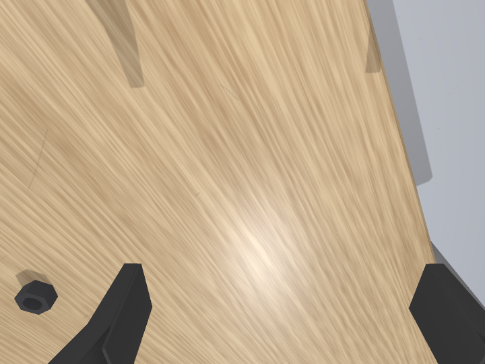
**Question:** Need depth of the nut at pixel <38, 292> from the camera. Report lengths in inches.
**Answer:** approximately 7.5in

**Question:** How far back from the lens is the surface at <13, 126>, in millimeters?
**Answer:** approximately 142mm

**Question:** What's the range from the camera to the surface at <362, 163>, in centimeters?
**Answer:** approximately 15.5cm

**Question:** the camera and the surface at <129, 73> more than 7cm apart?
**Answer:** yes

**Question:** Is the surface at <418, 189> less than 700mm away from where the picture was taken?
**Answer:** no

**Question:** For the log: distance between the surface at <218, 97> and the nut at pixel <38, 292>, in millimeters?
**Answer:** approximately 170mm

